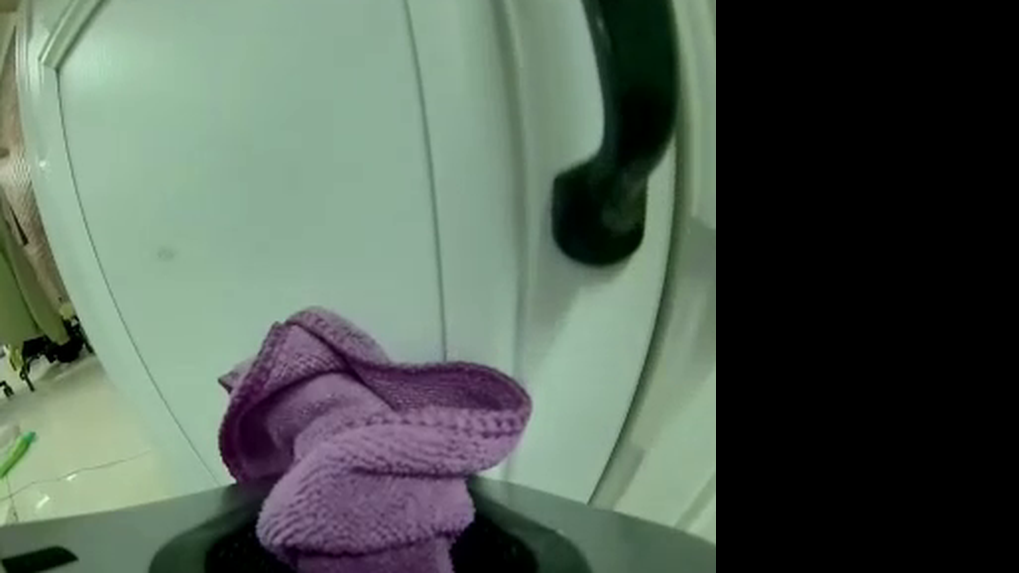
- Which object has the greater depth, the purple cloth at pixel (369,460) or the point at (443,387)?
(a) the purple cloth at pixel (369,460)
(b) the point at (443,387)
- b
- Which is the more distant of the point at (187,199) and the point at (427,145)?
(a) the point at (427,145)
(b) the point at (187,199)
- b
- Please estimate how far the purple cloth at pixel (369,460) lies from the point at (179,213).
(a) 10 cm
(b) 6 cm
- a
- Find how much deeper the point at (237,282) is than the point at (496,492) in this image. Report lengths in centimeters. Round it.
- 4 cm
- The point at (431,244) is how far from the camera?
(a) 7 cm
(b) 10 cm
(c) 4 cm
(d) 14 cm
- a
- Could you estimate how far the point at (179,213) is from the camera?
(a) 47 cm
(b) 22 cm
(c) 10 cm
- c
